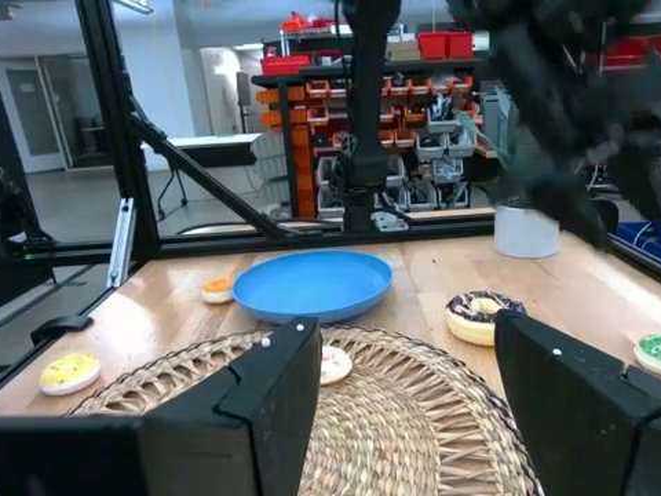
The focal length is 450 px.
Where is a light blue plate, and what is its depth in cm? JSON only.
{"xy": [324, 284], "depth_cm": 59.4}
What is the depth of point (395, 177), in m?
2.328
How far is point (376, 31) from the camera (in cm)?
60.8
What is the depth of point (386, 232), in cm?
76.9
